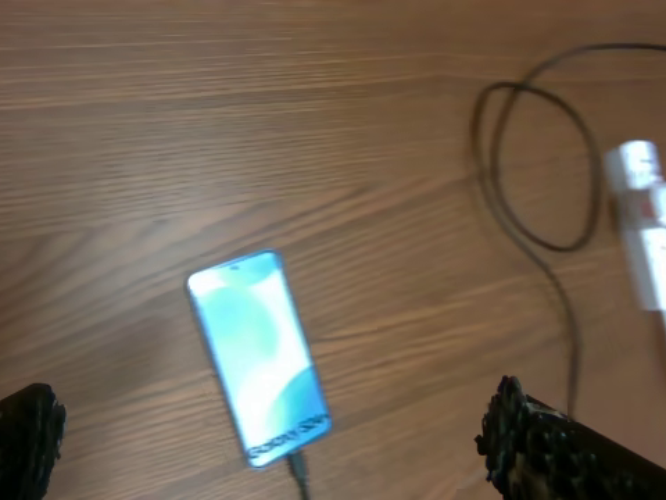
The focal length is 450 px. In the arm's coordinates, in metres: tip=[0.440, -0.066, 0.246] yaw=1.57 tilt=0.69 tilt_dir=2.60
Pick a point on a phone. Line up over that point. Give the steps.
Phone: at (240, 293)
Going straight down, the gripper lands at: (142, 334)
Offset right in the picture ≈ 0.072 m
Offset up in the picture ≈ 0.031 m
Picture right, in the arm's axes = (cos(yaw), sin(yaw)) = (cos(1.57), sin(1.57)) = (0.001, 1.000)
Picture up, in the arm's axes = (-sin(yaw), cos(yaw)) = (-1.000, 0.001)
Move = offset right · picture right + offset up · picture up = 0.072 · (0.001, 1.000) + 0.031 · (-1.000, 0.001) = (-0.031, 0.072) m
New position = tip + move = (0.440, -0.066) + (-0.031, 0.072) = (0.409, 0.006) m
Length of the move = √((-0.031)² + 0.072²) = 0.078 m
Lined up before moving (within 0.02 m)? 0.078 ≥ 0.02, so no
